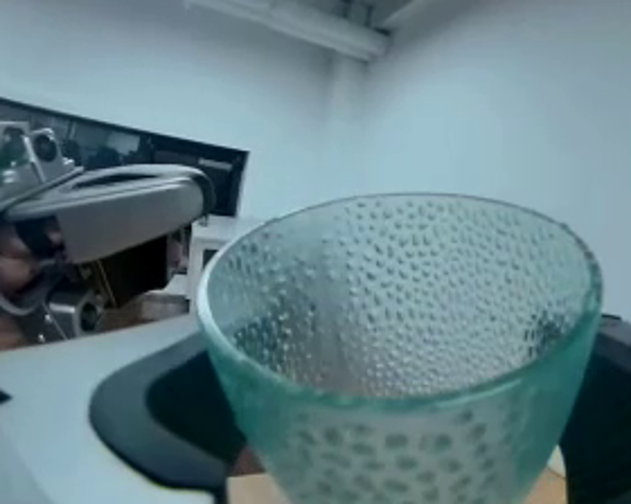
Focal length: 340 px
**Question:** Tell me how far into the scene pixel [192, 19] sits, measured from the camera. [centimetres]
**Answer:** 259.4 centimetres

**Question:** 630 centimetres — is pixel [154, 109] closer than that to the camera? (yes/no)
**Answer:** Yes

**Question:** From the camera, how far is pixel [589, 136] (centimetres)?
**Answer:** 92.7 centimetres

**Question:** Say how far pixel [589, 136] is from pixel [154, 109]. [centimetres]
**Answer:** 314.7 centimetres

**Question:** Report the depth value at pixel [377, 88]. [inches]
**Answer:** 97.2 inches

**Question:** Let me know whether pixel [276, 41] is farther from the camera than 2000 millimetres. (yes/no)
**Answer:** Yes

